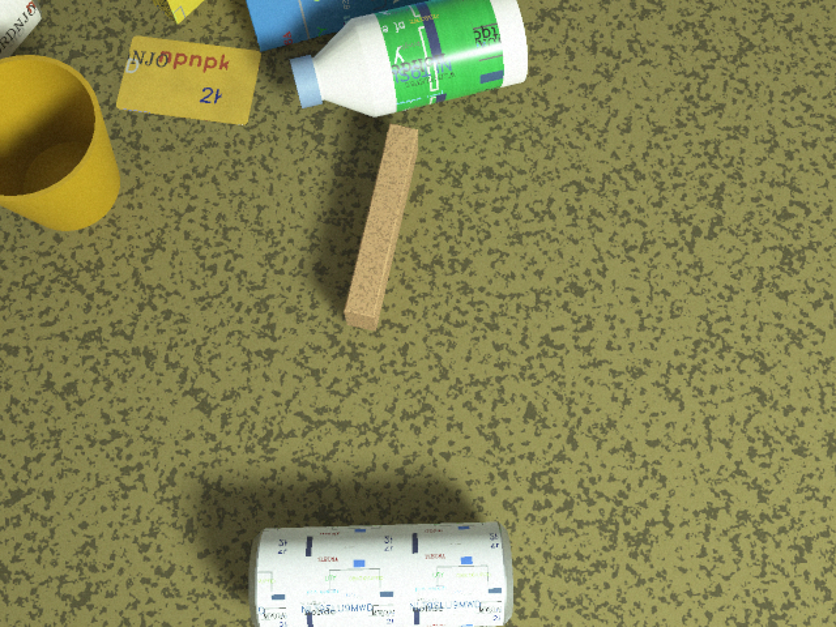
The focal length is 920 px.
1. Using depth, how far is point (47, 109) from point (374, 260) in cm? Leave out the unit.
21.8
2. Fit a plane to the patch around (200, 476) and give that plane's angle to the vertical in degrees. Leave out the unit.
90
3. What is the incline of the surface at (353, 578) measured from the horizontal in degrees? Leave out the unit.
1
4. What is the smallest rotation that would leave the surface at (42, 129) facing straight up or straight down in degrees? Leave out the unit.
80
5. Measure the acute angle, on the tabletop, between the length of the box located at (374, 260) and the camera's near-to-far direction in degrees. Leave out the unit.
10
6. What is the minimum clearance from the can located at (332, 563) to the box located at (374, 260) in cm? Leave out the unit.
11.5
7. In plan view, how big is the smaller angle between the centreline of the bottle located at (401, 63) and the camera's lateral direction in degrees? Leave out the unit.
15
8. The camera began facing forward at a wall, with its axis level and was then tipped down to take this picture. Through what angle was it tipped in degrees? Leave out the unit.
74
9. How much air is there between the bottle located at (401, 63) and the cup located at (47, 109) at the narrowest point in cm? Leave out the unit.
11.2
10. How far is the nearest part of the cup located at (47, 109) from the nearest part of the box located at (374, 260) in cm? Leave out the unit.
15.2
